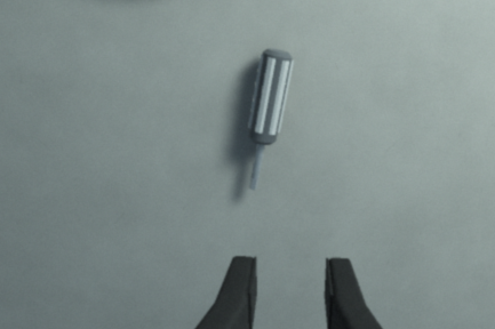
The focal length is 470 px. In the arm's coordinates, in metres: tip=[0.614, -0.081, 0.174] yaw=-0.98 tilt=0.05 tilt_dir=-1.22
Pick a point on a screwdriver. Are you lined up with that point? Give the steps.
Screwdriver: at (268, 103)
Going straight down, the gripper lands at: (279, 113)
Offset right in the image ≈ -0.009 m
Offset up in the image ≈ 0.008 m
Image right, in the arm's axes = (cos(yaw), sin(yaw)) = (cos(-0.98), sin(-0.98)) = (0.557, -0.830)
Image up, in the arm's axes = (-sin(yaw), cos(yaw)) = (0.830, 0.557)
Move = offset right × image right + offset up × image up = -0.009 × (0.557, -0.830) + 0.008 × (0.830, 0.557) = (0.002, 0.012) m
Target = tip + move = (0.614, -0.081) + (0.002, 0.012) = (0.616, -0.069) m
Length of the move = √(0.002² + 0.012²) = 0.012 m
Lined up (within 0.02 m)? 0.012 < 0.02, so yes
